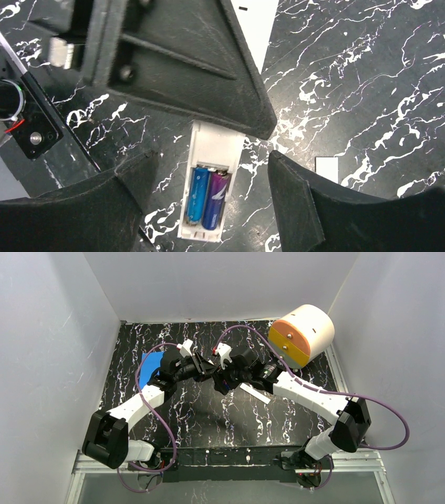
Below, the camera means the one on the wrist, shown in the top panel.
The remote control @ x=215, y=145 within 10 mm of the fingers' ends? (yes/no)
No.

